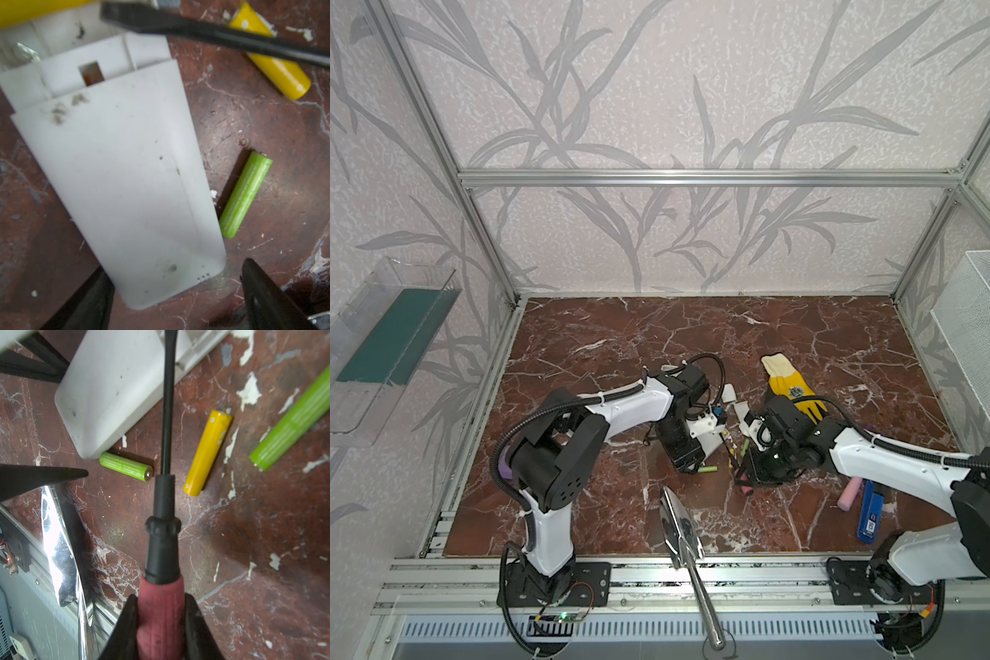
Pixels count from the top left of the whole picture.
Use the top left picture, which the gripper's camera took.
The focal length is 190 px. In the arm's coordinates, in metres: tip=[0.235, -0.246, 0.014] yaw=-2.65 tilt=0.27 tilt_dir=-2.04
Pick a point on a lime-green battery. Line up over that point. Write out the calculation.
Lime-green battery: pixel (246, 194)
Going straight down, the gripper lands at: (176, 271)
Offset right in the image ≈ 0.035 m
Offset up in the image ≈ 0.037 m
Image right, in the arm's axes = (cos(yaw), sin(yaw)) = (cos(-2.65), sin(-2.65)) = (-0.882, -0.472)
Image up, in the arm's axes = (-sin(yaw), cos(yaw)) = (0.472, -0.882)
Move = offset right × image right + offset up × image up = 0.035 × (-0.882, -0.472) + 0.037 × (0.472, -0.882) = (-0.013, -0.049) m
New position = tip + move = (0.235, -0.246) + (-0.013, -0.049) = (0.222, -0.295) m
Distance to move = √((-0.013)² + (-0.049)²) = 0.051 m
Already lined up (within 0.02 m)? 0.051 ≥ 0.02, so no
